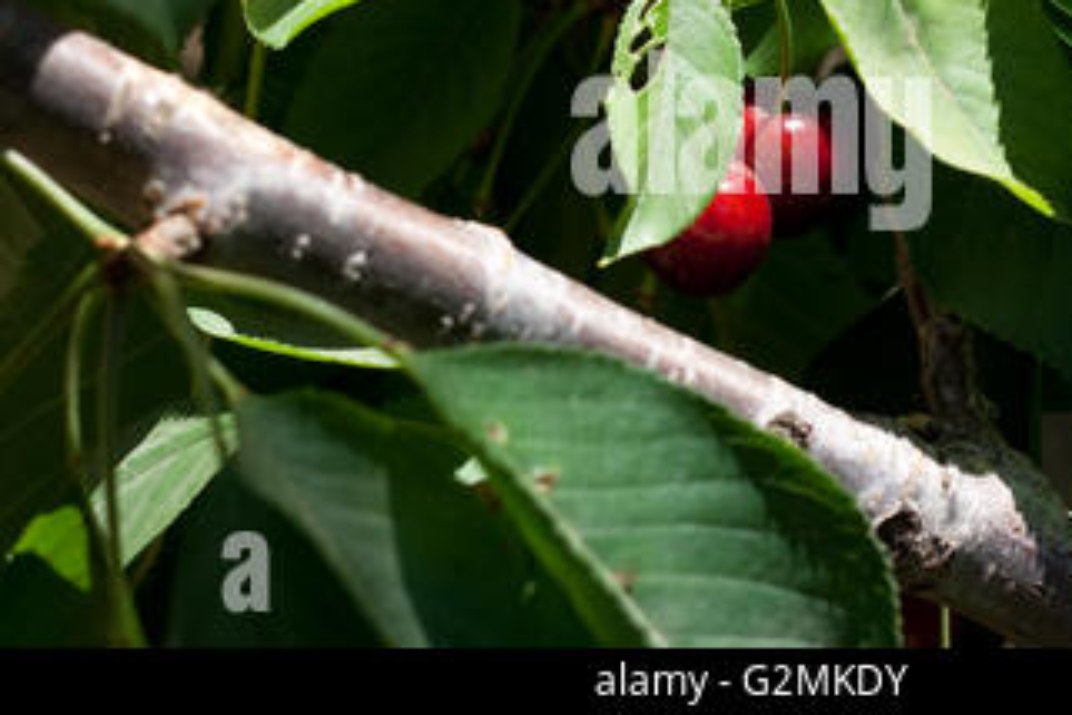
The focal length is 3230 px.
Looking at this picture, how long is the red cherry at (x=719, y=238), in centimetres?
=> 2.0 centimetres.
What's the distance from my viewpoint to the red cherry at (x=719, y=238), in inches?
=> About 19.8 inches from the camera.
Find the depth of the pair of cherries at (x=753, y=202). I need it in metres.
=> Roughly 0.504 metres from the viewpoint.
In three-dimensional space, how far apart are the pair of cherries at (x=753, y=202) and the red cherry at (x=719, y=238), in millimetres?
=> Around 8 millimetres, point to point.
